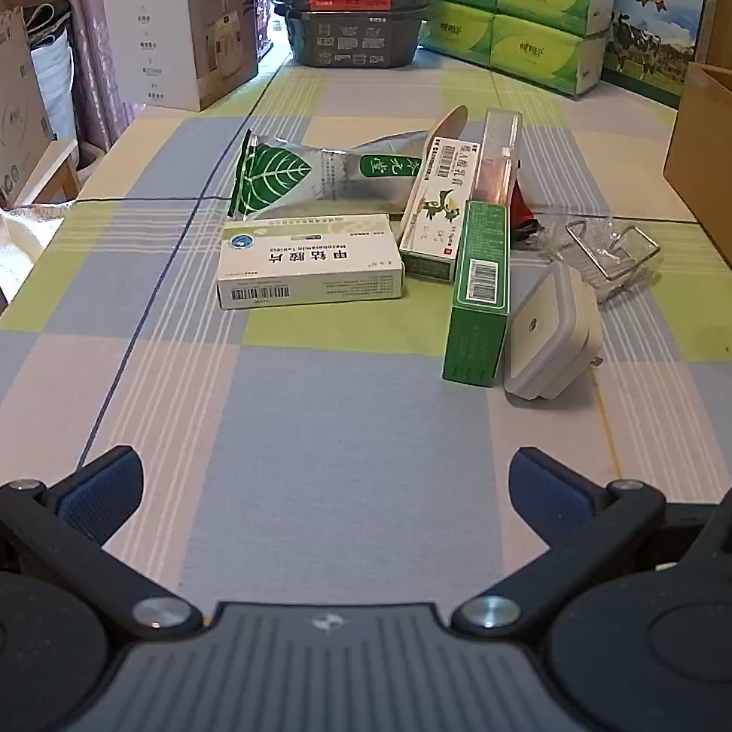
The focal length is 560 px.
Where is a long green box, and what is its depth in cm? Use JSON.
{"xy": [482, 272], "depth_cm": 30.3}
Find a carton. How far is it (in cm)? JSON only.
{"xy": [177, 7], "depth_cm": 52.3}
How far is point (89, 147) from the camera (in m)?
1.634
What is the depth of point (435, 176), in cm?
41.0
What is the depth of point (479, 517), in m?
0.253
